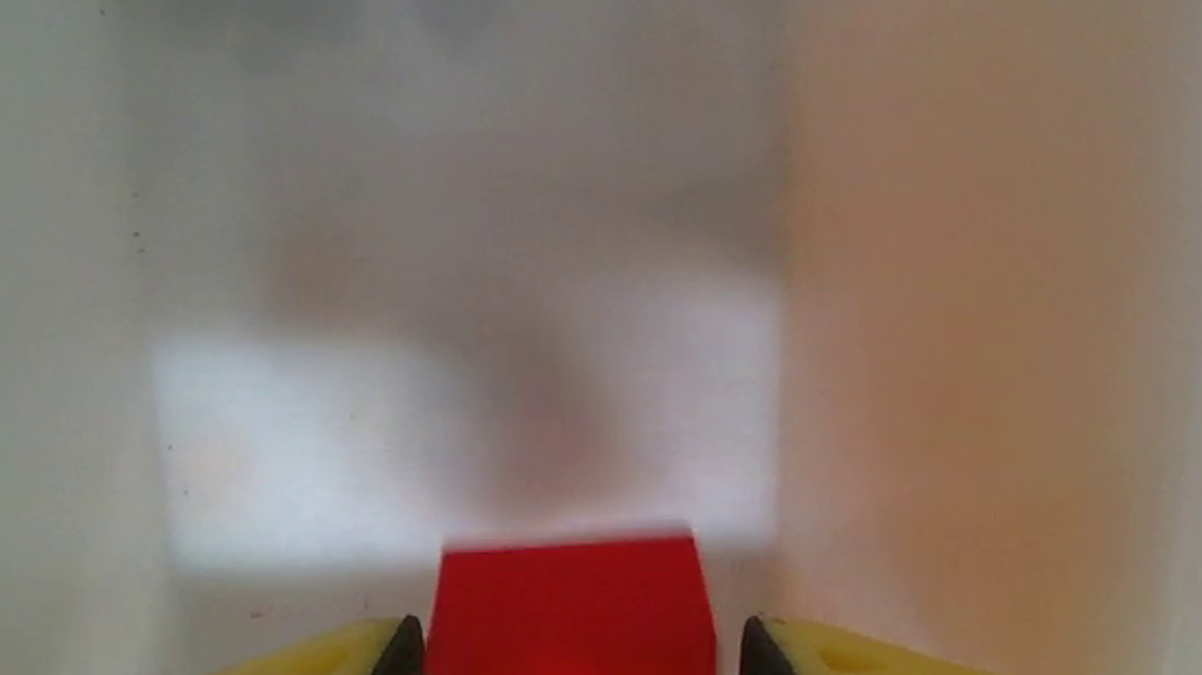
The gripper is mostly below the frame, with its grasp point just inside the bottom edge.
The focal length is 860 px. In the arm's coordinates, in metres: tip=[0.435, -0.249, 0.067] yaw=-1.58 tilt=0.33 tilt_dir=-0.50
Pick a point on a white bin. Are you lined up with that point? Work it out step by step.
White bin: pixel (325, 167)
Going straight down, the gripper lands at: (578, 641)
Offset right in the image ~ -0.030 m
Offset up in the image ~ 0.056 m
Image right, in the arm's axes = (cos(yaw), sin(yaw)) = (cos(-1.58), sin(-1.58)) = (-0.009, -1.000)
Image up, in the arm's axes = (-sin(yaw), cos(yaw)) = (1.000, -0.009)
Move = offset right * image right + offset up * image up = -0.030 * (-0.009, -1.000) + 0.056 * (1.000, -0.009) = (0.056, 0.029) m
New position = tip + move = (0.435, -0.249) + (0.056, 0.029) = (0.491, -0.220) m
Distance to move = sqrt(0.056**2 + 0.029**2) = 0.063 m
Lined up (within 0.02 m)? 0.063 >= 0.02, so no
